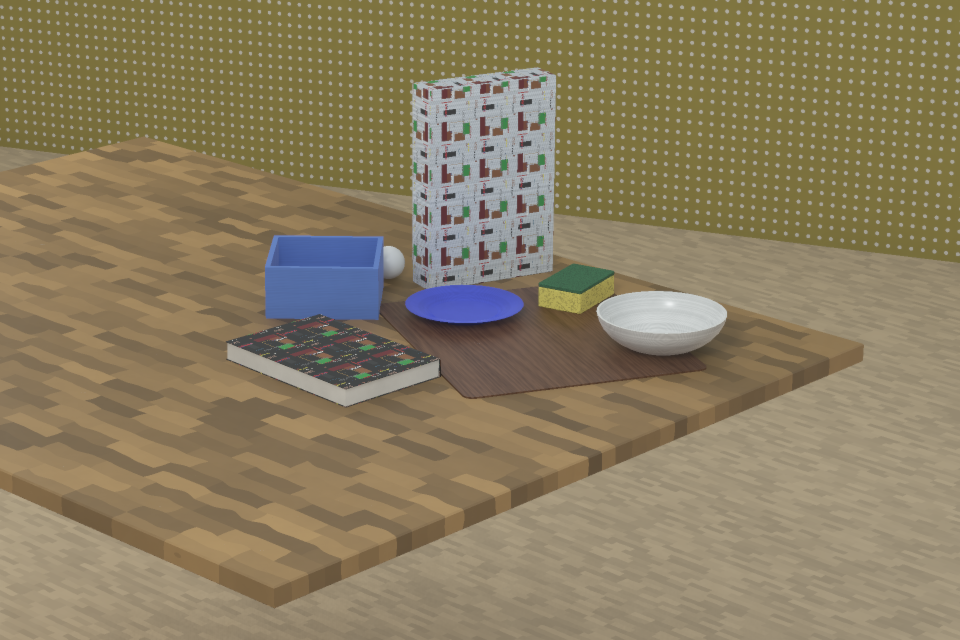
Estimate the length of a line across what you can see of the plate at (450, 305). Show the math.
Physical size ≈ 16.7 cm
Opposite edges: (406, 305), (522, 305)
Apparent size = 522 − 406 = 116 px
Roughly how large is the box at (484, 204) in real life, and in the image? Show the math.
Physical size ≈ 31.3 cm
Opposite edges: (484, 74), (484, 282)
Apparent size = 282 − 74 = 208 px
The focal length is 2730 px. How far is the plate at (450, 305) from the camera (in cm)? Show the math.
Depth = focal length × physical size ÷ apparent size = 2730 × 16.7 ÷ 116 = 393.0 cm
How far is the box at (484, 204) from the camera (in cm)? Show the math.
Depth = focal length × physical size ÷ apparent size = 2730 × 31.3 ÷ 208 = 410.8 cm
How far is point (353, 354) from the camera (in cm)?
368.8
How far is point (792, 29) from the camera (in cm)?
681.0
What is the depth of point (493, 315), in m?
3.905
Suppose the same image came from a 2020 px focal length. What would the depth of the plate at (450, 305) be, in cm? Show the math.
Depth = focal length × physical size ÷ apparent size = 2020 × 16.7 ÷ 116 = 290.8 cm
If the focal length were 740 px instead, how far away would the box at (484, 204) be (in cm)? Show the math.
Depth = focal length × physical size ÷ apparent size = 740 × 31.3 ÷ 208 = 111.4 cm
